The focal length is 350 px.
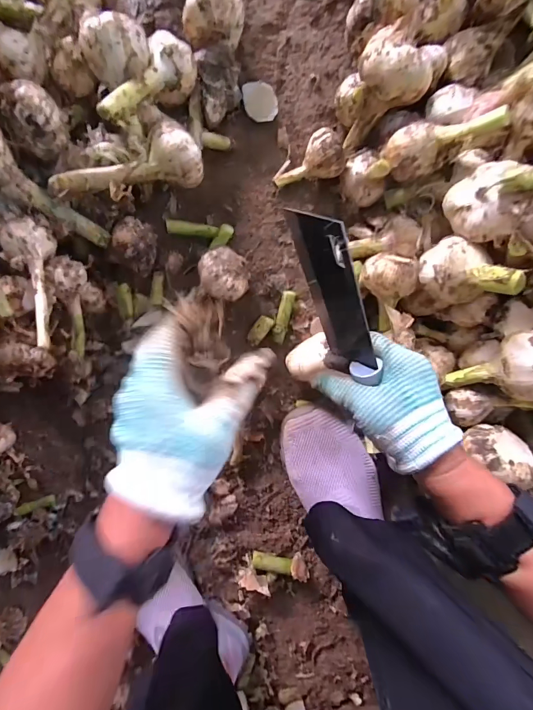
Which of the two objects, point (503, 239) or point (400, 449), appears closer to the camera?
point (400, 449)

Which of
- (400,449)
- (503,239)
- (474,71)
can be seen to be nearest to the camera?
(400,449)

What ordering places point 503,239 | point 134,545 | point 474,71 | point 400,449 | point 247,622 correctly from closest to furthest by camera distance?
point 134,545
point 400,449
point 503,239
point 474,71
point 247,622

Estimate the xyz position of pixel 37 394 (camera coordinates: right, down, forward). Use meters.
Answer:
(-0.272, 0.047, 0.395)

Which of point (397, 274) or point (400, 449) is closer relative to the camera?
point (400, 449)

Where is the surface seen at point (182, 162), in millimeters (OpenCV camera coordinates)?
(-79, -177, 318)

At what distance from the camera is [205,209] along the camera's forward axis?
0.39 meters

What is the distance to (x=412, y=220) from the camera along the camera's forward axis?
1.201ft

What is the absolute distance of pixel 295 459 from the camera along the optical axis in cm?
39.8

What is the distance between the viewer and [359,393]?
0.28 meters

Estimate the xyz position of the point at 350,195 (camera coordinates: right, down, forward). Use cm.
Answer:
(8.6, -16.8, 37.7)

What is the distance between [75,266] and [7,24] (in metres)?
0.21

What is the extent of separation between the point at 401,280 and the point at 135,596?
32.6 centimetres

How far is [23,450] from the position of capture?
1.332 feet

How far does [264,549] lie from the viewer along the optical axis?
0.45m

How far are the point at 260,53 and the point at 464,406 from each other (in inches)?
16.63

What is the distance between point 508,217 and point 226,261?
0.24 meters

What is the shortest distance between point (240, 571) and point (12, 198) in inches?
19.17

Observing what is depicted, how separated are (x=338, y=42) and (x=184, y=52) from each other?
0.17 m

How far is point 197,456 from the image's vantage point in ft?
0.68

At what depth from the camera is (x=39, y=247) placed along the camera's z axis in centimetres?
30.2

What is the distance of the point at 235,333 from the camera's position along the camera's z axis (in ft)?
1.32
